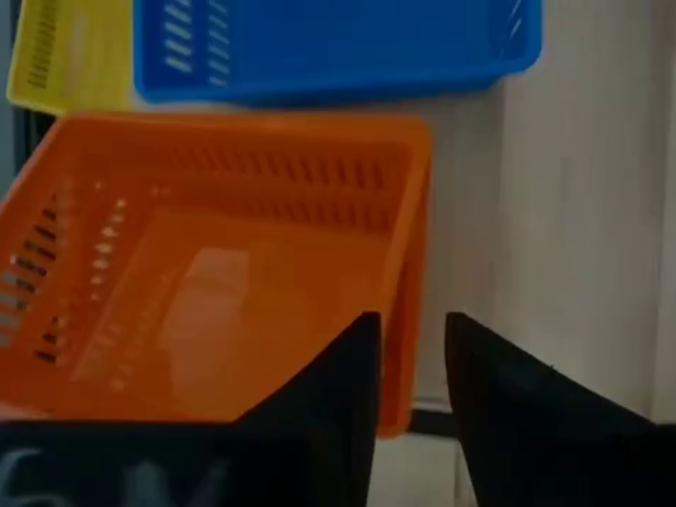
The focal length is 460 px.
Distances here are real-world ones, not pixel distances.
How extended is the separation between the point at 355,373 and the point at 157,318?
15.2cm

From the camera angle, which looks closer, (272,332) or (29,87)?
(272,332)

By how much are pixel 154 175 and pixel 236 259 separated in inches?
1.97

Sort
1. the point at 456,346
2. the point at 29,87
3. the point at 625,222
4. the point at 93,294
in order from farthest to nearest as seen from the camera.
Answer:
the point at 29,87 → the point at 625,222 → the point at 93,294 → the point at 456,346

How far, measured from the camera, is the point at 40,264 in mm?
181

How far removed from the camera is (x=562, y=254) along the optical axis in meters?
0.323

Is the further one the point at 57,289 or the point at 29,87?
the point at 29,87

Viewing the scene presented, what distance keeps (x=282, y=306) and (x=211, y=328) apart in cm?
3.1

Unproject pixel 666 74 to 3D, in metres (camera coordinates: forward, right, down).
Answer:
(0.300, 0.228, -0.124)

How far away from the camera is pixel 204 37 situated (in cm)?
21.1

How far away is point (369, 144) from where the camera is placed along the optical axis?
0.149 metres

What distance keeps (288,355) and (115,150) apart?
0.356 ft

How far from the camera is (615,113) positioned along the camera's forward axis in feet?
1.018

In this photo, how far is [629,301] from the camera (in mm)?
310

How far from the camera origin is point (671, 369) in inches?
11.95

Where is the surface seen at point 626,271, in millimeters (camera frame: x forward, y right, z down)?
(311, 206, 13)

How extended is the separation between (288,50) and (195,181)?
3.20 inches

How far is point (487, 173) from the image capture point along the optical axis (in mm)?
338

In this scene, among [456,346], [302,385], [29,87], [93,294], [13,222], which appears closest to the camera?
[302,385]

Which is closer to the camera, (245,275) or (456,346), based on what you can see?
(456,346)

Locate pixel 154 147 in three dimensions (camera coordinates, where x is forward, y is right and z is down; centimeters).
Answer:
(18.6, -7.1, -4.1)

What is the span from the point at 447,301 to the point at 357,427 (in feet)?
0.967

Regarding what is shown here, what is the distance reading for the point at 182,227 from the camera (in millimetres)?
217
